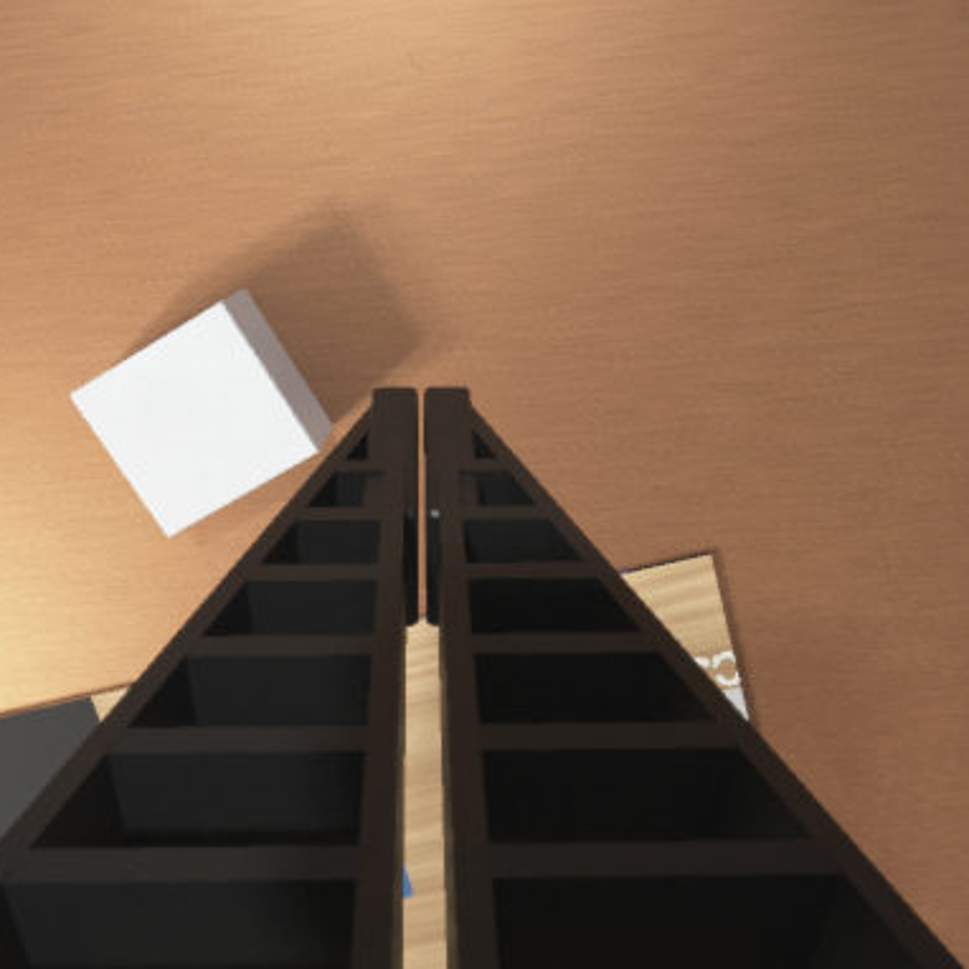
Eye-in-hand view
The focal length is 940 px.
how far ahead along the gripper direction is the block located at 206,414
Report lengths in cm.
5.6 centimetres
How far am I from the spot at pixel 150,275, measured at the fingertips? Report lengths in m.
0.110 metres
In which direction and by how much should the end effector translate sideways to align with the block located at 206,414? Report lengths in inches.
Left 2.0 inches
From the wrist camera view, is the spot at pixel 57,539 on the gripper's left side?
Yep
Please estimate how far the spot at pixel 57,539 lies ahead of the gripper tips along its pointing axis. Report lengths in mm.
70 millimetres
